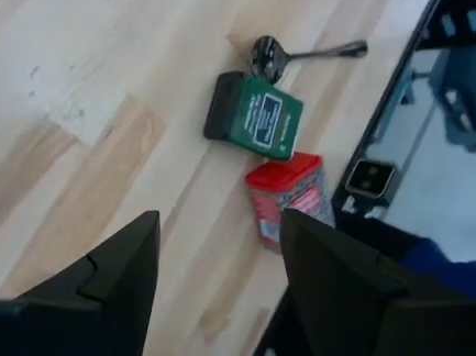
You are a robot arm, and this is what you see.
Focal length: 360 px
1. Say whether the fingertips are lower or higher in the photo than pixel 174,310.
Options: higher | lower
higher
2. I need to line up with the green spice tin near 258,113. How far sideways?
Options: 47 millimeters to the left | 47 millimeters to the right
47 millimeters to the right
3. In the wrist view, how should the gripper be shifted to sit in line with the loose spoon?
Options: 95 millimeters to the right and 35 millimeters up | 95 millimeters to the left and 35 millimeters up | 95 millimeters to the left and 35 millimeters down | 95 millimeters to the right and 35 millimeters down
95 millimeters to the right and 35 millimeters up
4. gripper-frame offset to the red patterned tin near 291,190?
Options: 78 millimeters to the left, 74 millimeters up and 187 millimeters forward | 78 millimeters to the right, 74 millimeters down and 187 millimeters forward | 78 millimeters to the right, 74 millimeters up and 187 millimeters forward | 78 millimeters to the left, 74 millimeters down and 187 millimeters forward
78 millimeters to the right, 74 millimeters down and 187 millimeters forward
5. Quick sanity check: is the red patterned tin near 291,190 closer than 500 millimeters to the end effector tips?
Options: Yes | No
Yes
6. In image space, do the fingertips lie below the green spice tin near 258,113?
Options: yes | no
yes
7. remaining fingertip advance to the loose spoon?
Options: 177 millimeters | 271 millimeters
271 millimeters
